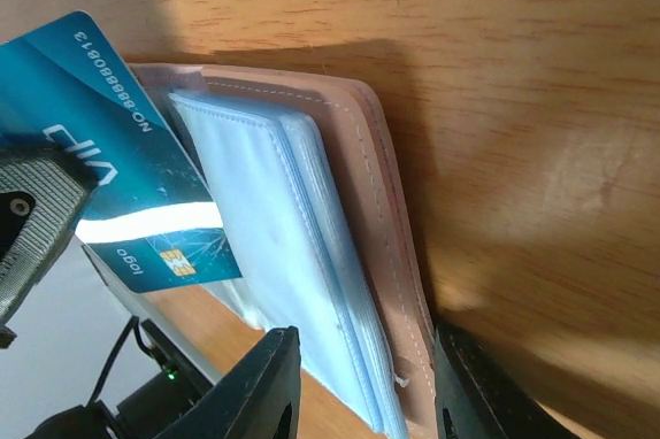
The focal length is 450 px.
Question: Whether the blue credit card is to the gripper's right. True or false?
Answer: False.

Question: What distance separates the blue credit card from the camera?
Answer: 4.4 in.

